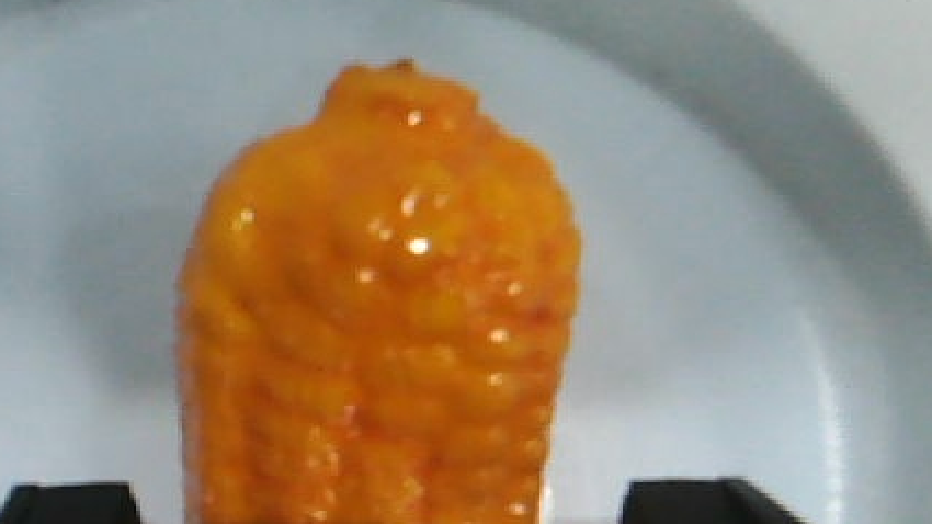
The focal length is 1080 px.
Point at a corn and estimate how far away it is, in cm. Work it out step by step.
Pixel: (378, 283)
Endpoints: (185, 445), (547, 445)
Size in pixels = 547 - 185 = 362 px
Physical size ≈ 3.8 cm
Depth = focal length × physical size / size in pixels = 1080 × 3.8 / 362 = 11.3 cm
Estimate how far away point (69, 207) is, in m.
0.146
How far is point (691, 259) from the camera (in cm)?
14.2
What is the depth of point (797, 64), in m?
0.135
